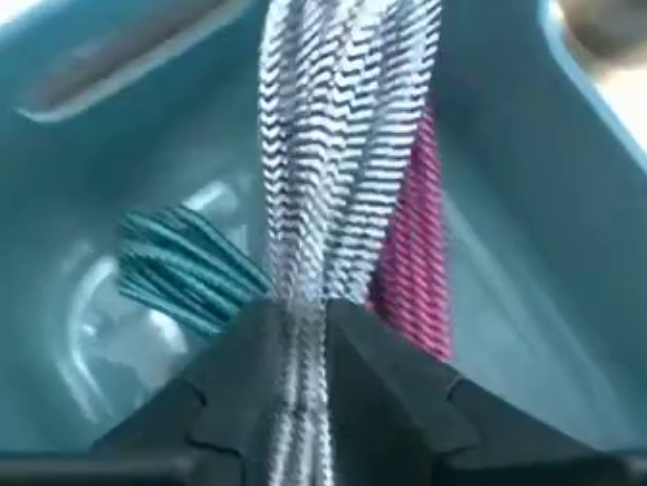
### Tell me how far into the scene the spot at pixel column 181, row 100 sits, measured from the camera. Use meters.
0.126 m

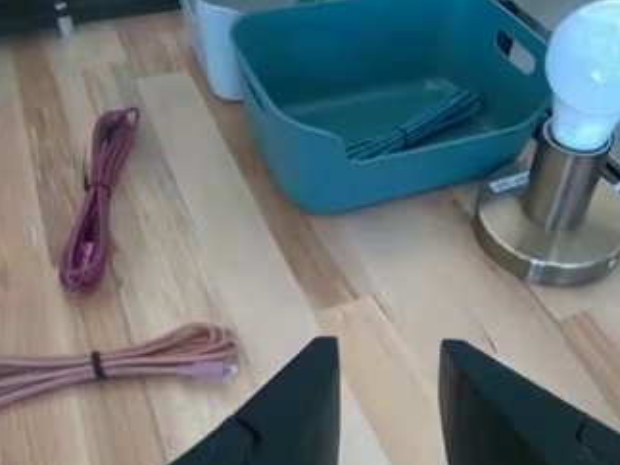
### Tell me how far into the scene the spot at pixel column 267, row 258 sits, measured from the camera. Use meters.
0.383 m

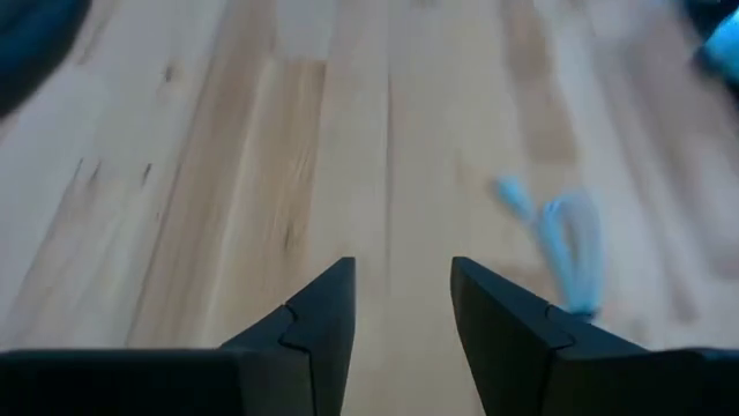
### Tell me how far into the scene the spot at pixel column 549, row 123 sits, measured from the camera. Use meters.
0.262 m

